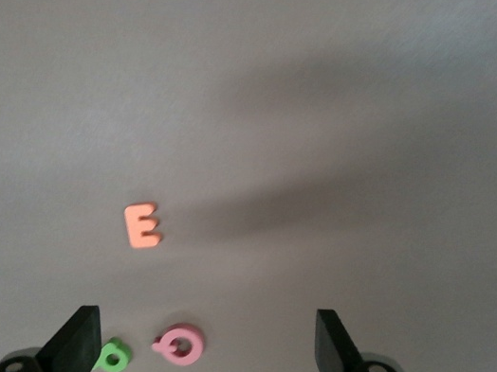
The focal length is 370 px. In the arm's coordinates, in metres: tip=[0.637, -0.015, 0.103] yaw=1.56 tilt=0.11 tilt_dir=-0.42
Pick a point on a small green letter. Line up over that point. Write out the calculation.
Small green letter: at (114, 356)
Spot straight below the gripper: (223, 245)
Gap right in the picture ≈ -0.092 m
Gap up in the picture ≈ -0.095 m
Picture right, in the arm's axes = (cos(yaw), sin(yaw)) = (cos(1.56), sin(1.56)) = (0.011, 1.000)
Picture up, in the arm's axes = (-sin(yaw), cos(yaw)) = (-1.000, 0.011)
Move = gap right · picture right + gap up · picture up = -0.092 · (0.011, 1.000) + (-0.095) · (-1.000, 0.011) = (0.094, -0.093) m
New position = tip + move = (0.637, -0.015) + (0.094, -0.093) = (0.731, -0.108) m
Distance to move = √(0.094² + (-0.093)²) = 0.132 m
Lined up already (within 0.02 m)? 0.132 ≥ 0.02, so no
